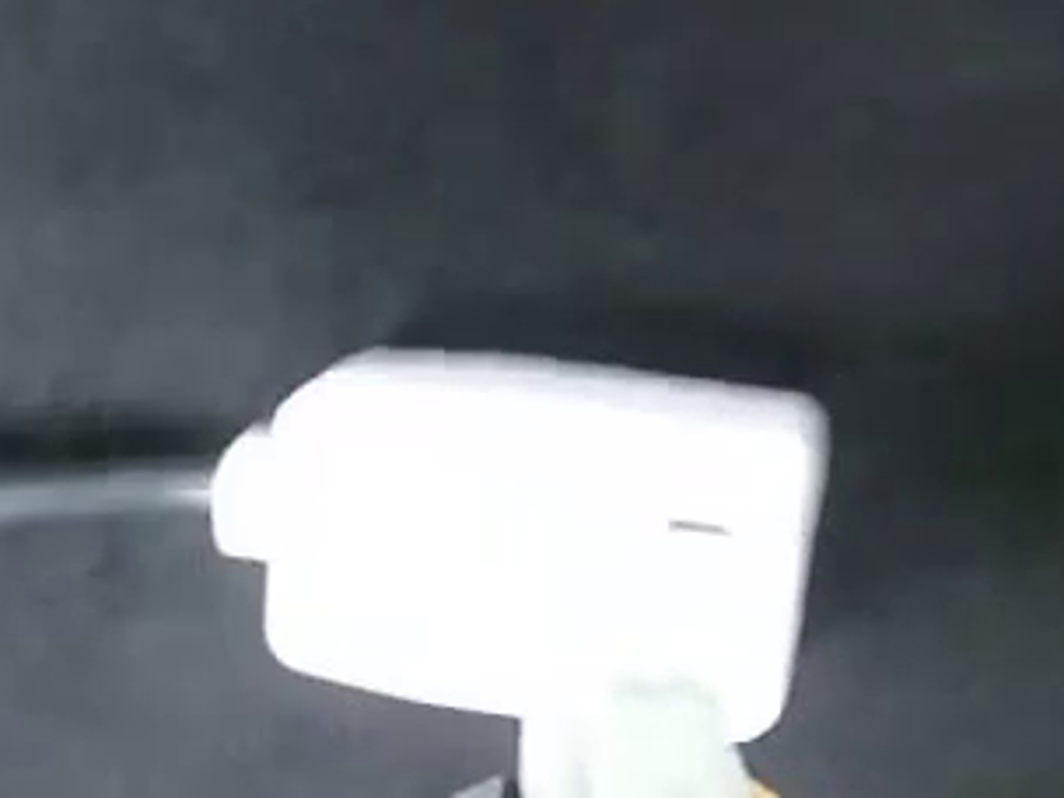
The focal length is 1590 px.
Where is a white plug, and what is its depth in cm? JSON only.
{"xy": [638, 792], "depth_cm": 12.0}
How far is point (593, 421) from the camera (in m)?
0.14
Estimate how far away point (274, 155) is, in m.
0.16
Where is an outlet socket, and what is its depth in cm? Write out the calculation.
Position in the image: (512, 551)
Opposite edges: (210, 498), (808, 573)
Size in the image = √((808 - 210)² + (573 - 498)²) = 603 px
Actual size ≈ 5.7 cm
Depth = focal length × actual size / size in the image = 1590 × 5.7 / 603 = 15.0 cm
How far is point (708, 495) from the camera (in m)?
0.14
